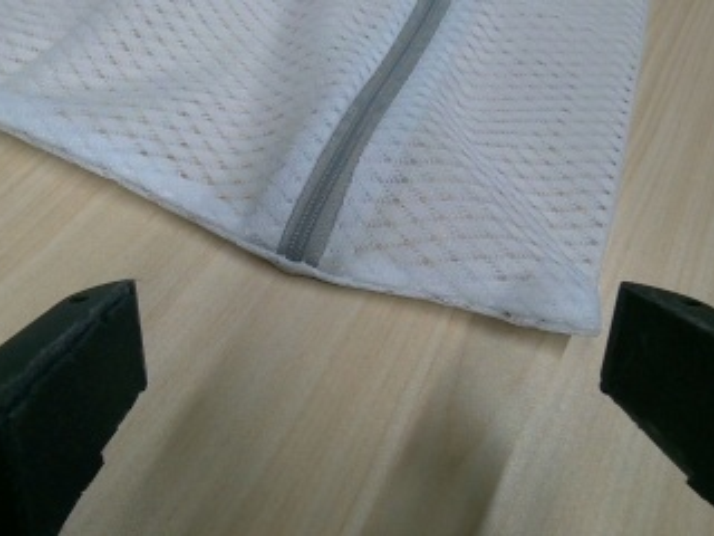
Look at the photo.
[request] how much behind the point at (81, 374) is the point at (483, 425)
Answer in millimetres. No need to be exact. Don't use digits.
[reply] sixty millimetres
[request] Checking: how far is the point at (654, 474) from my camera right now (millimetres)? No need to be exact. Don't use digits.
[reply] one hundred twenty-three millimetres
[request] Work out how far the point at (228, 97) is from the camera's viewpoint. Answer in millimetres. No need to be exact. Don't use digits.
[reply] one hundred fifty-nine millimetres
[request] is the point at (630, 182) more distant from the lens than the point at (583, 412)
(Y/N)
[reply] Y
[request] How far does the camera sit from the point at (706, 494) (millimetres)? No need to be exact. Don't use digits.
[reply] seventy-six millimetres
